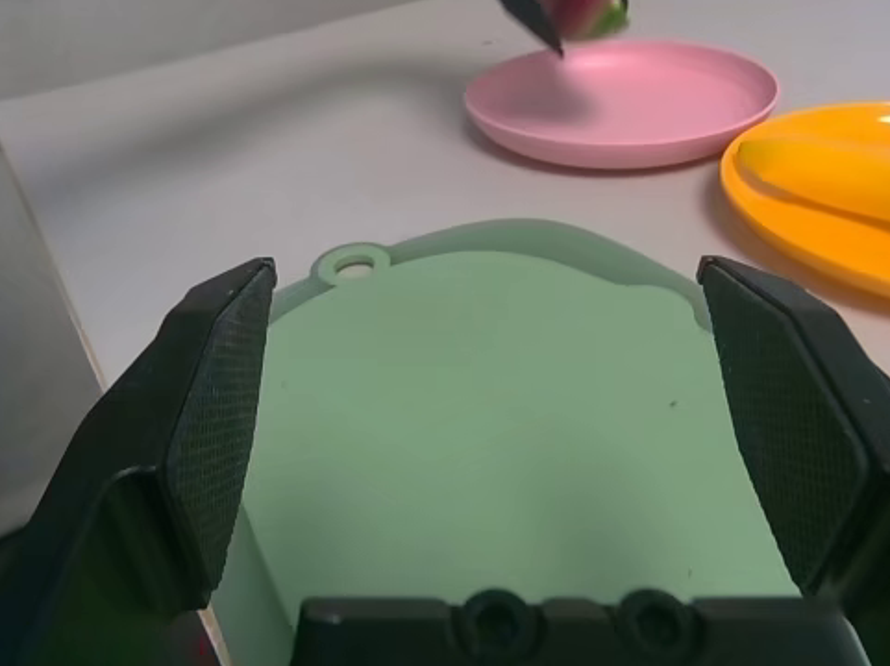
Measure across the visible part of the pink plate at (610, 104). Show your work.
True span ≈ 17.4 cm
Opposite edges: (467, 104), (774, 104)
Span in pixels = 774 - 467 = 307 px
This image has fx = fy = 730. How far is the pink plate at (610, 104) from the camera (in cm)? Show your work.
Depth = focal length × true span / span in pixels = 730 × 17.4 / 307 = 41.4 cm
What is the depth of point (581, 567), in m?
0.190
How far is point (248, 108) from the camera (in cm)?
53.2
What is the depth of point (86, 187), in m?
0.440
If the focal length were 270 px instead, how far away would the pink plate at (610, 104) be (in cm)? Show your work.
Depth = focal length × true span / span in pixels = 270 × 17.4 / 307 = 15.3 cm
